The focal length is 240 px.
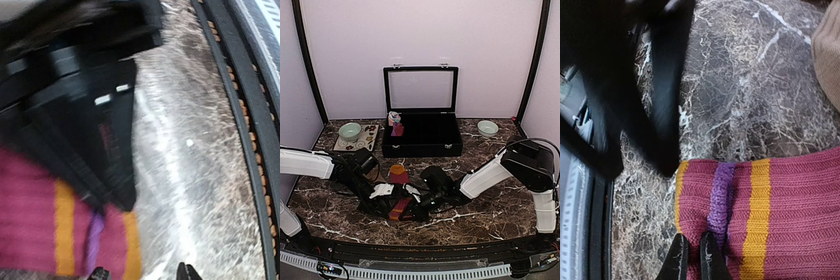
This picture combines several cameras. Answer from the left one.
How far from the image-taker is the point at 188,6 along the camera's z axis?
20.5 cm

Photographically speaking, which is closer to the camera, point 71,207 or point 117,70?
point 117,70

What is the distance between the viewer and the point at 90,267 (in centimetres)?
11.7

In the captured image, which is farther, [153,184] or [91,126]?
[153,184]

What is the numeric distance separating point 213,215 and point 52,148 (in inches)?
4.46

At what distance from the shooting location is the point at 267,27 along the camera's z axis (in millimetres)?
214

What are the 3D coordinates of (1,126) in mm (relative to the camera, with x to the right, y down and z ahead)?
(-57, -6, 87)

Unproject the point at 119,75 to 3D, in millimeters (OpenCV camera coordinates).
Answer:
(-9, -29, 104)

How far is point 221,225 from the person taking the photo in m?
0.149

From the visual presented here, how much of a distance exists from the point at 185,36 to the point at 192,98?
6.1 cm

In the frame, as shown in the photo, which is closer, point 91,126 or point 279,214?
point 91,126

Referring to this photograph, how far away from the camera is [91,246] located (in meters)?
0.119

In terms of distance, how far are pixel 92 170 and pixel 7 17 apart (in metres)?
0.069

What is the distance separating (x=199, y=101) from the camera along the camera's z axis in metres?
0.174

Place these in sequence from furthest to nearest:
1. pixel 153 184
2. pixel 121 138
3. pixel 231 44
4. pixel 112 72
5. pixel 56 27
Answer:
1. pixel 231 44
2. pixel 153 184
3. pixel 121 138
4. pixel 112 72
5. pixel 56 27

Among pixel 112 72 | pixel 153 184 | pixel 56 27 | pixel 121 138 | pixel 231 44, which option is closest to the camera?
pixel 56 27

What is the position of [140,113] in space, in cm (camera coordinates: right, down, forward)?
(0.0, -1.8, 16.3)

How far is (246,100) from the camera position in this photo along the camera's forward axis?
0.183 metres

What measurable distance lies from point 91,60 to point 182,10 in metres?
0.161

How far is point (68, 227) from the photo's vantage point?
0.125 m

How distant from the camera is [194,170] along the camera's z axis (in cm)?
15.8

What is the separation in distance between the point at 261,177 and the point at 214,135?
0.052 meters

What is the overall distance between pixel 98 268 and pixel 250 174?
0.425 feet
